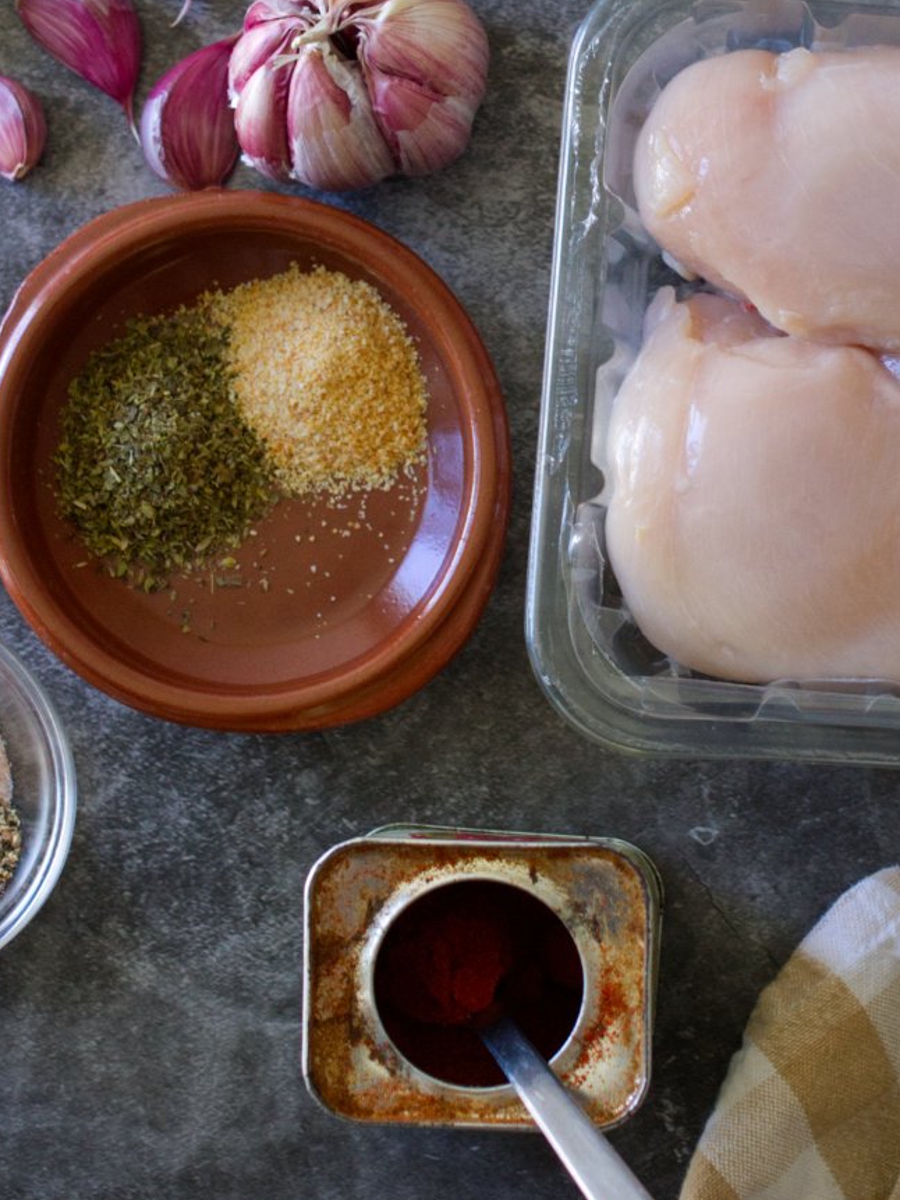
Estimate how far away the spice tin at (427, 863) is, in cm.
66.5
